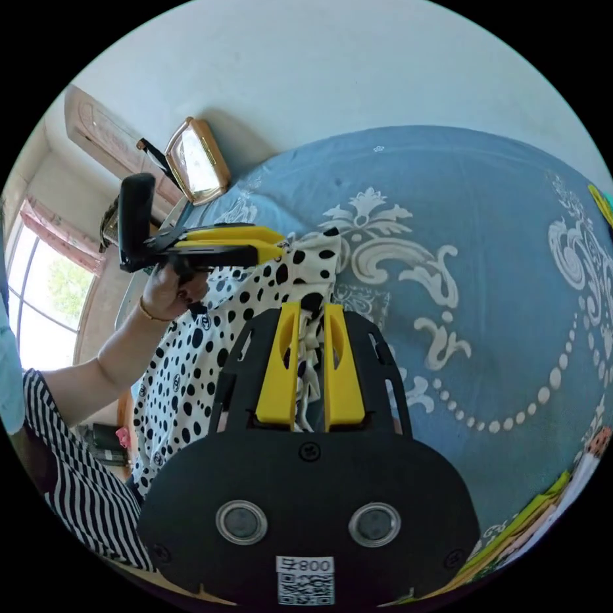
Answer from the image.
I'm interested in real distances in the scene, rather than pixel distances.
point 306,147 to point 366,306 dist: 0.556m
camera range to point 437,272: 0.167m
point 208,442 or point 415,425 nearer camera: Point 208,442
distance camera to point 306,147: 0.447m
closest to lens, point 313,308 or point 430,361: Point 430,361
